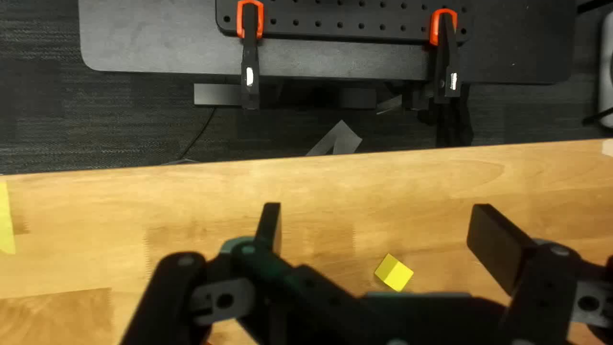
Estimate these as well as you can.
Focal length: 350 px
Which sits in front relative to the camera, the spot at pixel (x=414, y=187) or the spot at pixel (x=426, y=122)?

the spot at pixel (x=414, y=187)

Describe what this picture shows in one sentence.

A black robot gripper hovers over a light wooden tabletop with a small yellow block on it, while a dark table with orange and black clamps stands beyond it over a dark floor.

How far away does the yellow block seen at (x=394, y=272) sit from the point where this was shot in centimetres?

46.2 centimeters

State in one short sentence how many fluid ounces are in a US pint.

There are 16 US fluid ounces in a US pint.

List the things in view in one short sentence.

In view are a black gripper, a small yellow block, a wooden tabletop, a dark table, a perforated black plate, orange and black clamps, a piece of yellow tape or paper, a cable and a dark floor.

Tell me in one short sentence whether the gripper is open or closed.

The gripper is open.

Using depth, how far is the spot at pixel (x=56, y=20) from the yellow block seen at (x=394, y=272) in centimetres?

136.1 centimeters

